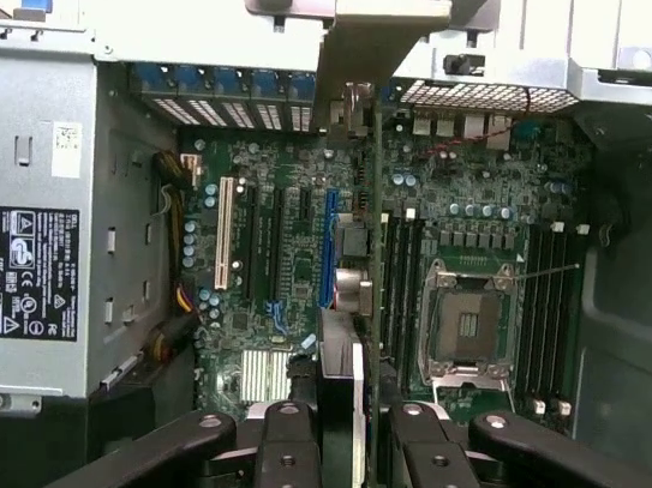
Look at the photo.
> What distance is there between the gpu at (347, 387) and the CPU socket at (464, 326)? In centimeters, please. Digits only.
28.2
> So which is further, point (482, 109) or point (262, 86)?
point (482, 109)
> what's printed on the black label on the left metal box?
White text and certification symbols
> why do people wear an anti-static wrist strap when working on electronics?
It safely drains static charge so it doesn't damage sensitive components.
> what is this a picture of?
It's a top-down view of a robot-style gripper holding a circuit board edge-on over the motherboard in an open computer case.
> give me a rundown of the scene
A wrist or gripper camera looks down into an open desktop computer case with a green motherboard inside. Black gripper fingers come in from the bottom, with a circuit board seen edge-on between them. A metal box with a black label is on the left, and a CPU socket is on the right side of the board.
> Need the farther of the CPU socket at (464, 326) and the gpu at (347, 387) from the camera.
CPU socket
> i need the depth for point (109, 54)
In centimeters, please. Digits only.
21.4
